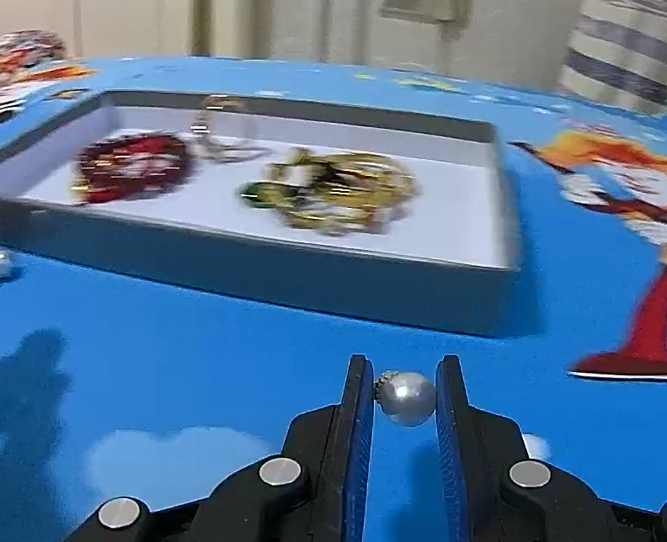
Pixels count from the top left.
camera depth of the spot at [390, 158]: 30.9 centimetres.
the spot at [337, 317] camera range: 20.6 centimetres.
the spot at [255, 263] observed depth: 19.8 centimetres.
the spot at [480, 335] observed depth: 19.9 centimetres.
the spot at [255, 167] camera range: 31.5 centimetres.
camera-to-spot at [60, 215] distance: 21.0 centimetres.
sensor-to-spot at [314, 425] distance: 9.2 centimetres.
